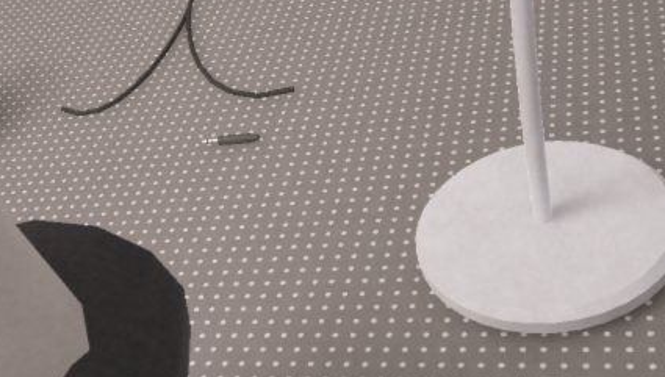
How far into the scene is the spot at pixel x=499, y=124, counting from the camera? Roughly is fine. 0.65 m
Tell me which of the spot at pixel x=628, y=344 and the spot at pixel x=204, y=49 is more distant from the lens. The spot at pixel x=204, y=49
Please verify whether the lens is less than 0.3 m from the spot at pixel x=171, y=307. No
In this picture, how far from the camera is the spot at pixel x=631, y=359? Roughly is fine. 0.48 m
Give me the depth of the spot at pixel x=102, y=36. Roughly is fine. 0.90 m
In the actual world, the spot at pixel x=631, y=359 is how far from the spot at pixel x=499, y=124? Roughly is fine. 0.21 m
How far is it from the spot at pixel x=102, y=36 over to the spot at pixel x=74, y=374? Roughly is fine. 0.64 m
Quick one: depth of the spot at pixel x=74, y=374? Roughly is fine. 0.30 m
